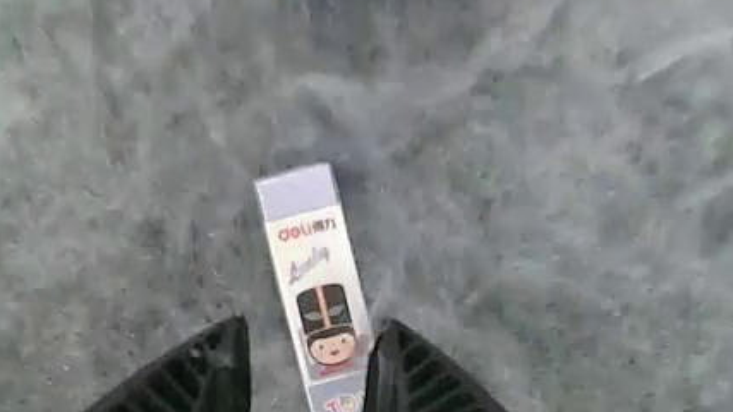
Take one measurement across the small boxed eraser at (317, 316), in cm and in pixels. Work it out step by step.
True span ≈ 1.6 cm
Edges: (288, 324), (365, 305)
Span in the image = sqrt((365 - 288)^2 + (324 - 305)^2) = 79 px
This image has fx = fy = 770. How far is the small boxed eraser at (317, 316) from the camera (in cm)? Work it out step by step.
Distance = focal length * true span / span in the image = 770 * 1.6 / 79 = 15.6 cm
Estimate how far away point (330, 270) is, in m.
0.158
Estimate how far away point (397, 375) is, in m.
0.120
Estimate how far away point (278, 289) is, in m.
0.168
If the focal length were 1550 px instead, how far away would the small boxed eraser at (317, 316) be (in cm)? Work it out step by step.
Distance = focal length * true span / span in the image = 1550 * 1.6 / 79 = 31.4 cm
